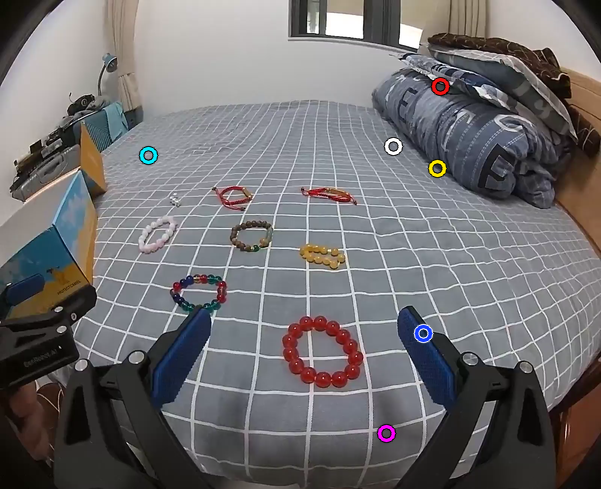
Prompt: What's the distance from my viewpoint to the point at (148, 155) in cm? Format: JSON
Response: {"value_cm": 67.2}

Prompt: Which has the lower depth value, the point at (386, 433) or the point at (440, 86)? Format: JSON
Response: {"value": "point at (386, 433)"}

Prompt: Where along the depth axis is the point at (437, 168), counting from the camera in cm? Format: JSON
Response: {"value_cm": 60.8}

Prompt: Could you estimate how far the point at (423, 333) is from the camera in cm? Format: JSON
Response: {"value_cm": 8.4}

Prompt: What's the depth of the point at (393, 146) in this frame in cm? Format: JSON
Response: {"value_cm": 73.5}

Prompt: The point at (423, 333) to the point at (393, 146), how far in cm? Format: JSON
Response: {"value_cm": 80.4}

